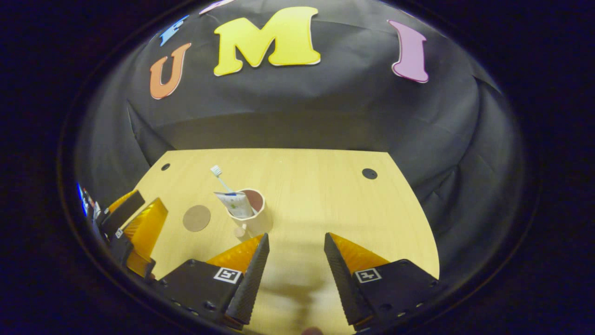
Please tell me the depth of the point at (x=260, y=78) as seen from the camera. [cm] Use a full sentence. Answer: The distance from the camera to the point at (x=260, y=78) is 34.9 centimetres.
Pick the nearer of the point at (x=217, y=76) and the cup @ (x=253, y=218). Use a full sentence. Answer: From the camera's viewpoint, the closer of the point at (x=217, y=76) and the cup @ (x=253, y=218) is the cup @ (x=253, y=218).
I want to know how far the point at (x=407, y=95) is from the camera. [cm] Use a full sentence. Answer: As far as I can tell, the point at (x=407, y=95) is 30.2 centimetres from the camera.
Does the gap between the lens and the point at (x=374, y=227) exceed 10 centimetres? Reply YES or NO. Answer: YES
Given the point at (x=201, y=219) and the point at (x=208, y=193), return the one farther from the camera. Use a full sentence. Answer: Ranking the point at (x=201, y=219) and the point at (x=208, y=193) by depth, the farther comes out as the point at (x=208, y=193).
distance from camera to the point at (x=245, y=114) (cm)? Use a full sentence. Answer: In this image, the depth of the point at (x=245, y=114) is roughly 44.7 centimetres.
